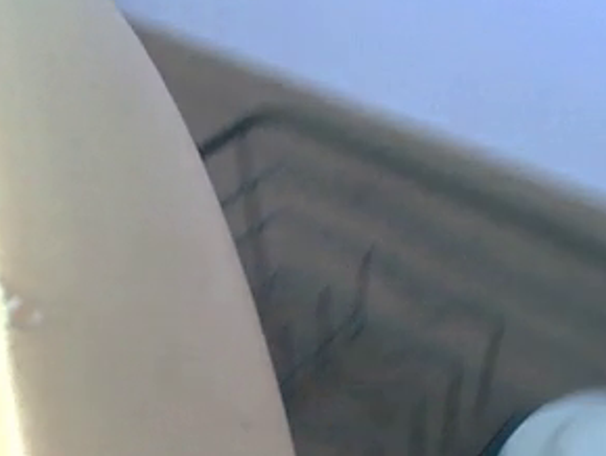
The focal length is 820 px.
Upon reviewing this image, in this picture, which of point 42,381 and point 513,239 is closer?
point 42,381

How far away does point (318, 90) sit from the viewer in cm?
70.2

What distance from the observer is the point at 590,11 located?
0.52 meters

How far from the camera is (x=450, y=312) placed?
50.2 cm

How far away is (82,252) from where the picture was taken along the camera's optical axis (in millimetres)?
66

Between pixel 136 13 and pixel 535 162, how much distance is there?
1.379 feet

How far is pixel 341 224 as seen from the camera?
1.870 ft

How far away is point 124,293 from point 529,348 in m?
0.44

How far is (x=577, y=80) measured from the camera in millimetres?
547

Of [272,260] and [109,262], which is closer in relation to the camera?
[109,262]

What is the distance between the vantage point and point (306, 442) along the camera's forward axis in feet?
1.41

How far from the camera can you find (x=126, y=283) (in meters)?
0.07

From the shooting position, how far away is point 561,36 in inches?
21.23

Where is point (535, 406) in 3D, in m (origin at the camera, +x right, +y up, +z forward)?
(0.127, -0.098, 0.444)

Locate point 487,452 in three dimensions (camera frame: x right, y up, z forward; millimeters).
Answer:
(97, -118, 422)

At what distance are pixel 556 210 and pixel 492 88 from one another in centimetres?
9.6

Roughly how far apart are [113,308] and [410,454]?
0.38 meters

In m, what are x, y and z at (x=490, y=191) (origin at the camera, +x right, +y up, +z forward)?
(0.130, 0.024, 0.591)

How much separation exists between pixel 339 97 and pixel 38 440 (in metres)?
0.65
